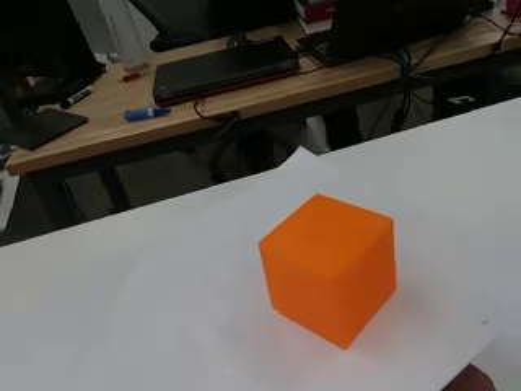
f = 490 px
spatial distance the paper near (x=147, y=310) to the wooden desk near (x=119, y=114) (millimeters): 997
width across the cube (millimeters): 73
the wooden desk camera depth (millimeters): 1222
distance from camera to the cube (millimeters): 234
